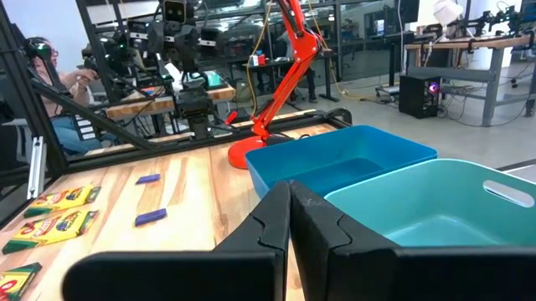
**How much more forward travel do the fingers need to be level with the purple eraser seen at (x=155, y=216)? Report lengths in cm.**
Around 28.4 centimetres to go.

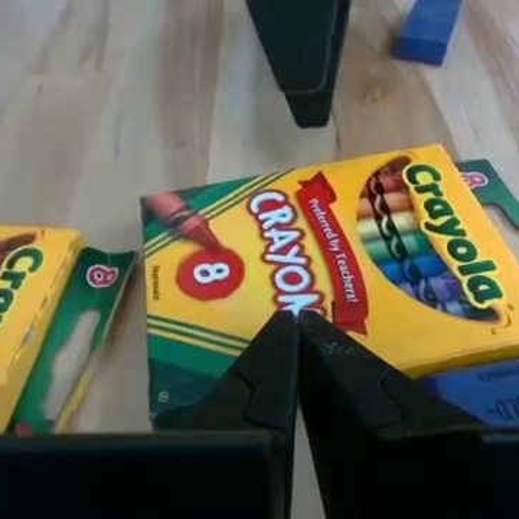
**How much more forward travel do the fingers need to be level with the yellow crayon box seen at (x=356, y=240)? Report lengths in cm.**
Around 2.4 centimetres to go.

